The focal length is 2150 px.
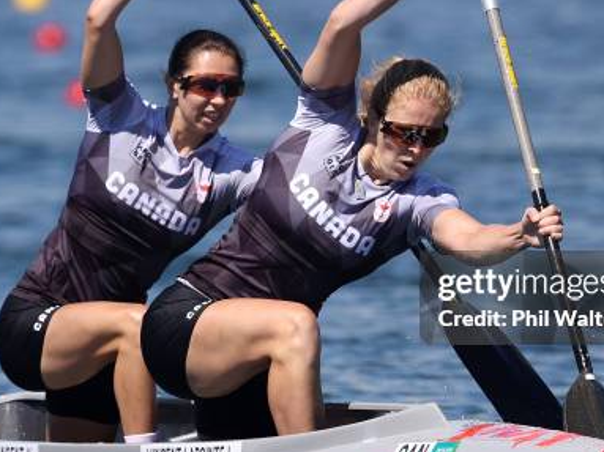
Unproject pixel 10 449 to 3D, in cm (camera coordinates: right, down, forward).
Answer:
(-117, 90, 867)

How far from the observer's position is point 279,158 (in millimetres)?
8054

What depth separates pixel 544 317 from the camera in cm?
856

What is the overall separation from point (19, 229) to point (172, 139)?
321 inches

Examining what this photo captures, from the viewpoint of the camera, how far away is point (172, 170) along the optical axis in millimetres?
8373

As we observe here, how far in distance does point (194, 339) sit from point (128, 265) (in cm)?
74

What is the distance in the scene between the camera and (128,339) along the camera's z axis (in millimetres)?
8378

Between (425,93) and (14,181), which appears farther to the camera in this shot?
(14,181)

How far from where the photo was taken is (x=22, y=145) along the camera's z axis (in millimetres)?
20859

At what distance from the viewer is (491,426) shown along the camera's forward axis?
8020 mm

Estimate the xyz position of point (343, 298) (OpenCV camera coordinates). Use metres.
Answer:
(0.26, 0.46, 13.64)

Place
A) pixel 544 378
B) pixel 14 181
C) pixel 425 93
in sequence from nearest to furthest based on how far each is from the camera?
pixel 425 93
pixel 544 378
pixel 14 181

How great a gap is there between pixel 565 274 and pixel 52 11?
29.5 meters

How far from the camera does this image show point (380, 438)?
8.00 meters

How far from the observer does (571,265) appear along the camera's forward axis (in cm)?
850

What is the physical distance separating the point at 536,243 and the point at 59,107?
1700cm

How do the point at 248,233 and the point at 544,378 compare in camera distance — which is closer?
the point at 248,233

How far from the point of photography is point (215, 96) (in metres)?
8.27

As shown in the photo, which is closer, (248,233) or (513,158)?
(248,233)

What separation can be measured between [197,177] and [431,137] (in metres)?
1.08

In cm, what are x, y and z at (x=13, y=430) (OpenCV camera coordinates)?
(-126, 89, 943)

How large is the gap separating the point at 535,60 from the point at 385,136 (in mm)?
21026

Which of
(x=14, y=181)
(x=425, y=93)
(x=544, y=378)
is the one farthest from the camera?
(x=14, y=181)
